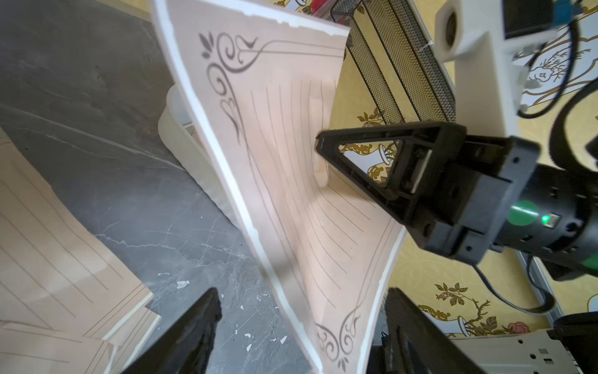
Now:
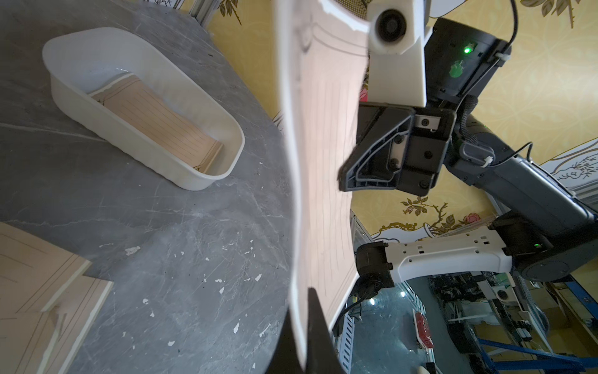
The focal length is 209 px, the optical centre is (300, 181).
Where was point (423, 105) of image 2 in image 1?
moved
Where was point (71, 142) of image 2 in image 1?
[160, 167]
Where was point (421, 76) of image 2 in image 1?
moved
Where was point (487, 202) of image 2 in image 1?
[539, 314]
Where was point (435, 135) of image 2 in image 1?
moved
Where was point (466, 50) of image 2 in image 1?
moved
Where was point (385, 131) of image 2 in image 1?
moved
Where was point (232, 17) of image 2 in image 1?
hidden
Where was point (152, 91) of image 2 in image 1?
hidden
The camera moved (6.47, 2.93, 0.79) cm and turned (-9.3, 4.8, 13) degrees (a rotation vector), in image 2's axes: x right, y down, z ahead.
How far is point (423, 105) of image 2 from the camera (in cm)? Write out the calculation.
Match in image 1: it moved, so can't triangulate
Depth by eye ≈ 16.3 cm
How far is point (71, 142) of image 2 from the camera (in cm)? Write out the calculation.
Match in image 1: (160, 167)
Lens distortion: small
Without the rotation = (160, 167) rotated by (9.3, -4.8, -13) degrees = (128, 167)
Shift in x = 128 - 71 = 57 px
Pixels from centre = 128 - 300 = -172 px
Depth = (focal length · move right - pixels from centre · move ahead) / shift = (209 · 6.47 - (-172) · 0.79) / 57 = (1352.23 - (-135.88)) / 57 = 1488.11 / 57 = 26.1 cm
